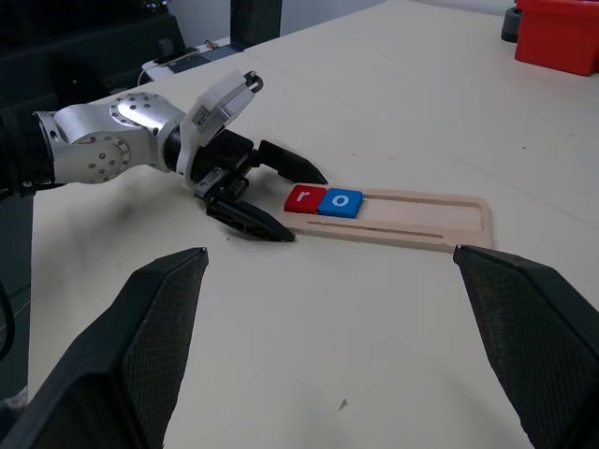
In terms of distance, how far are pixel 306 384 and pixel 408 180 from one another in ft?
0.654

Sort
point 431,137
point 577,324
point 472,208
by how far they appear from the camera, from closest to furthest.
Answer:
point 577,324 → point 472,208 → point 431,137

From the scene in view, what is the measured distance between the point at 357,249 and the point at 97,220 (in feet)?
0.828

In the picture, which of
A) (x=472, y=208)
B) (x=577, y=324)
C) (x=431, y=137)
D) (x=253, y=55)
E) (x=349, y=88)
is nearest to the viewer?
(x=577, y=324)

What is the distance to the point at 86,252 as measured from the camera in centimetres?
32.5

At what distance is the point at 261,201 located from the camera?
0.335 meters

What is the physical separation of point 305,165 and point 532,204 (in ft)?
0.600

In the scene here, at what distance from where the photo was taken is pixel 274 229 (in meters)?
0.287

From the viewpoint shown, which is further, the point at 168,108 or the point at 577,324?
the point at 168,108

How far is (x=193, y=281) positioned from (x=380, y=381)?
148 millimetres

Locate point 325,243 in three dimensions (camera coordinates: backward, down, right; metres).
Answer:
(-0.285, 0.015, 0.023)

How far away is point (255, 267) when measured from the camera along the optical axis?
0.920 feet

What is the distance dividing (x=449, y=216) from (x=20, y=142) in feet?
1.072

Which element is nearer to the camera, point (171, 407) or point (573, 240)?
point (171, 407)

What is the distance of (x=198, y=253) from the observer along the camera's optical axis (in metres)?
0.093

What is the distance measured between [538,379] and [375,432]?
0.134 metres

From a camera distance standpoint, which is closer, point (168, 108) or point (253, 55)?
point (168, 108)

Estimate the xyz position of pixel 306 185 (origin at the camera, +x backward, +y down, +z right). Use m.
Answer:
(-0.335, -0.035, 0.010)

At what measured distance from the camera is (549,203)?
0.273m

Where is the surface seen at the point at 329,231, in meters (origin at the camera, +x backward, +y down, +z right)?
(-0.288, 0.005, 0.027)

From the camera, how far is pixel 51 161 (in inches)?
11.15

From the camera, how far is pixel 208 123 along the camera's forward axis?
0.892 ft

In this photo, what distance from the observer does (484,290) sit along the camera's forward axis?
88mm
